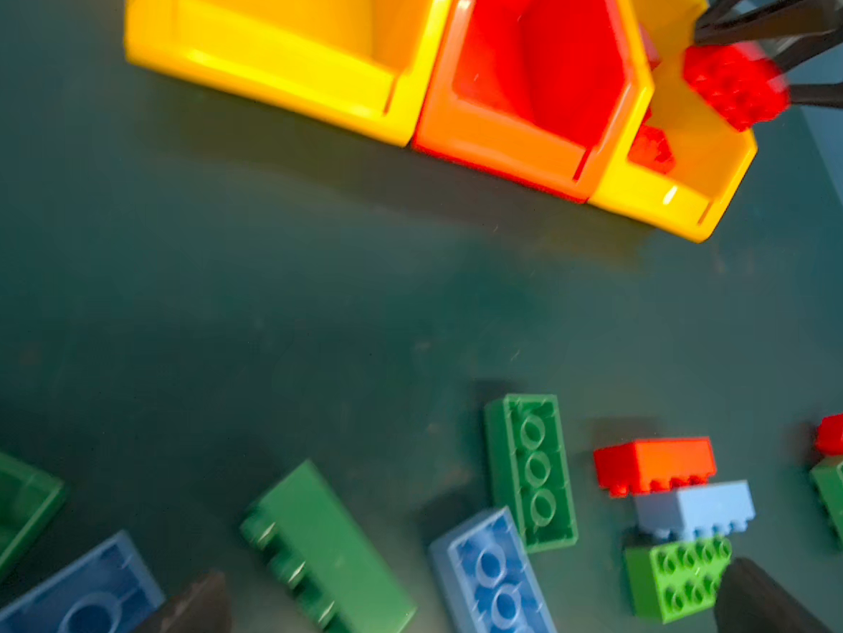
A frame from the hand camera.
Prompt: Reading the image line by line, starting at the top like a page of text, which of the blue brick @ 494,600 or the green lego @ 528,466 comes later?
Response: the blue brick

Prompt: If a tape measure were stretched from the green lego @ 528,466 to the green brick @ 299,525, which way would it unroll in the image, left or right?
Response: left

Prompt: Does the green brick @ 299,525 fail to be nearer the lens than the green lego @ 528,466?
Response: no

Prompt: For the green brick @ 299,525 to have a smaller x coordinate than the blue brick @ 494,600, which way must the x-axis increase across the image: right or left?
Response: right

